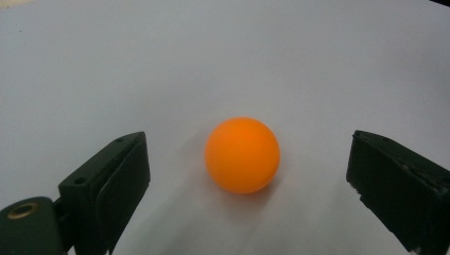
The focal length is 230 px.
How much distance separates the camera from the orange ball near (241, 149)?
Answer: Depth: 10.8 centimetres.
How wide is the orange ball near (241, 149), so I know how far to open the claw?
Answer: It measures about 3.7 centimetres.
